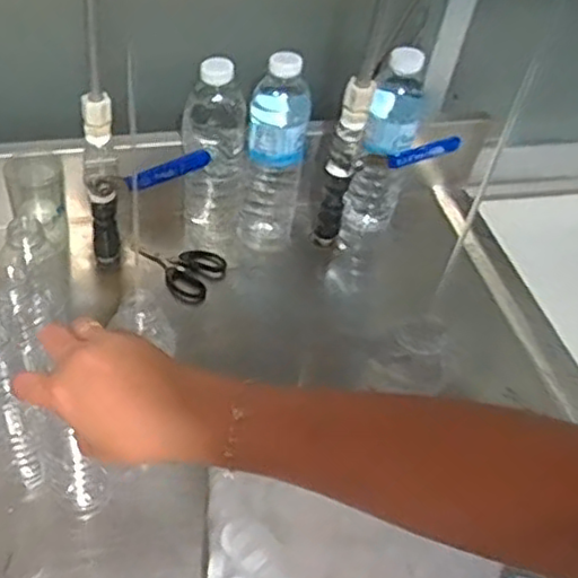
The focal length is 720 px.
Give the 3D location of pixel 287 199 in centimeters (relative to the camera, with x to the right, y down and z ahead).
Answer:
(-0.7, -9.9, 82.1)

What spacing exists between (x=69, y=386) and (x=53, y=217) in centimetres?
37.2

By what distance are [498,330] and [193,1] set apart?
58.4 centimetres

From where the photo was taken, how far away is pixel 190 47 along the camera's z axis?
39.72 inches

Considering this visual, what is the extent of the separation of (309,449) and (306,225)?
0.497 metres

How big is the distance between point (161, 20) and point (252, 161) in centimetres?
34.0

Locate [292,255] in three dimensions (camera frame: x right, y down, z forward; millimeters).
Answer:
(-1, -37, 830)

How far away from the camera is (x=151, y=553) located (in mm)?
576

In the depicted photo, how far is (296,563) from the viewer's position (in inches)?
19.49

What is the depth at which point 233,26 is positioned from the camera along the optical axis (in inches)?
40.13

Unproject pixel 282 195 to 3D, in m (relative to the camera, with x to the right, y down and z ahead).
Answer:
(-0.012, -0.103, 0.820)

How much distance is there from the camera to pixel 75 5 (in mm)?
885

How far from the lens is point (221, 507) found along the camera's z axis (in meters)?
0.548

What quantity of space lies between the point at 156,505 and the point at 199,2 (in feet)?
2.266

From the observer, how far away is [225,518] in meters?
0.542

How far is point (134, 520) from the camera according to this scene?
1.926 ft

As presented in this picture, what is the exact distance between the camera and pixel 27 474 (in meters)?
0.589
